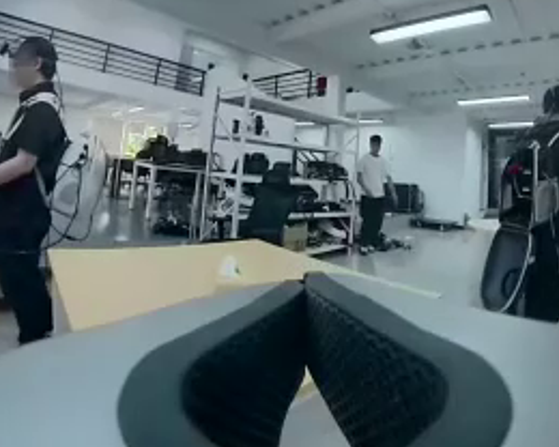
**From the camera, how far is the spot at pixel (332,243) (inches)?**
Around 169.4 in

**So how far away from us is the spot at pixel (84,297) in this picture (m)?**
Around 0.847 m

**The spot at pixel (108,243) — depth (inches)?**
Around 115.7 in

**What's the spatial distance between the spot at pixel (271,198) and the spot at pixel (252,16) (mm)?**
Around 2145 mm

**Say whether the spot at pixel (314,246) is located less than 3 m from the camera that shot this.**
No

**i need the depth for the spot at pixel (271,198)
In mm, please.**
Around 2847 mm

